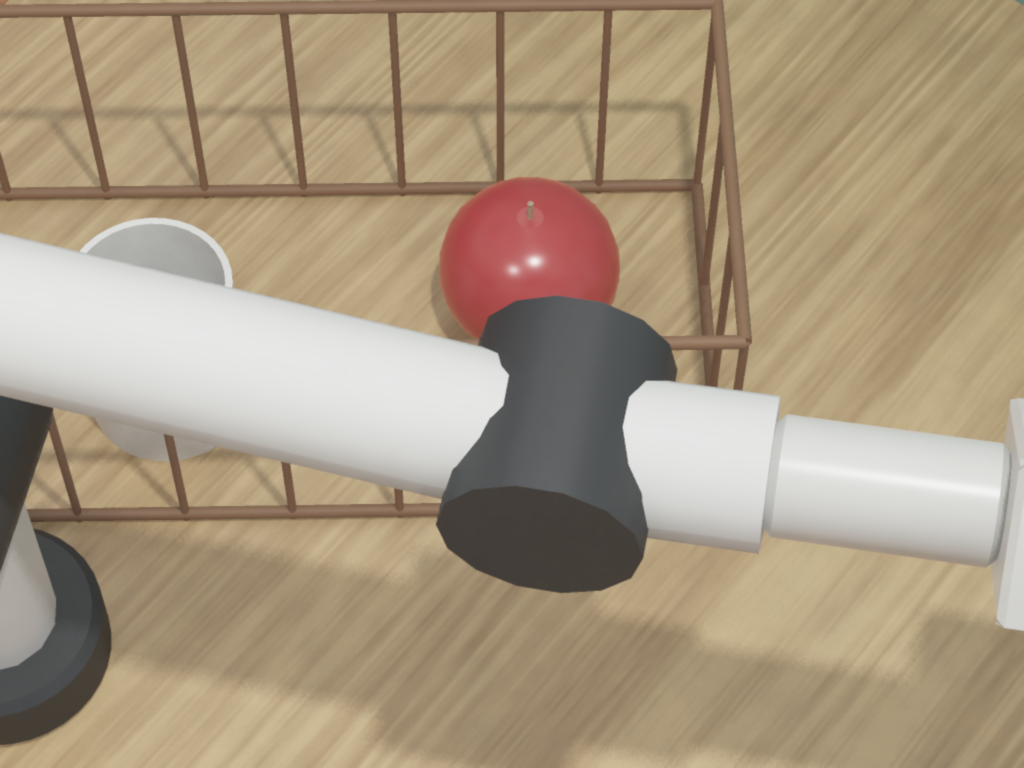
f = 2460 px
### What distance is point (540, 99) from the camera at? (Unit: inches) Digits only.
47.4

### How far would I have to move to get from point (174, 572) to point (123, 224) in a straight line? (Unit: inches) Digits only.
6.0

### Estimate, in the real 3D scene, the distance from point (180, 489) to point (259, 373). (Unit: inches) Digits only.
10.9

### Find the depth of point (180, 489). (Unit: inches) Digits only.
41.5

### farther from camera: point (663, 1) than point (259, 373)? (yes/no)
Yes

